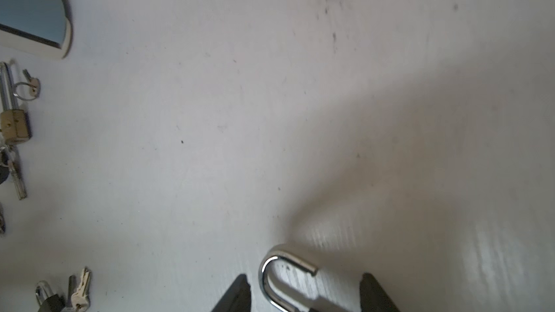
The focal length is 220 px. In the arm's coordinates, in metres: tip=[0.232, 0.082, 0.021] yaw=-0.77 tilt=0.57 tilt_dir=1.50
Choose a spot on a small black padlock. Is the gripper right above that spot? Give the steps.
Small black padlock: pixel (50, 301)
Spot straight below the gripper: (313, 270)
Gap right in the picture ≈ -0.261 m
Gap up in the picture ≈ -0.077 m
Picture right, in the arm's axes = (cos(yaw), sin(yaw)) = (cos(-0.77), sin(-0.77)) = (0.718, -0.696)
Picture up, in the arm's axes = (-sin(yaw), cos(yaw)) = (0.696, 0.718)
Move = gap right × picture right + gap up × picture up = -0.261 × (0.718, -0.696) + (-0.077) × (0.696, 0.718) = (-0.241, 0.126) m
New position = tip + move = (0.232, 0.082) + (-0.241, 0.126) = (-0.009, 0.208) m
Length of the move = √((-0.241)² + 0.126²) = 0.272 m
Lined up (within 0.02 m)? 0.272 ≥ 0.02, so no
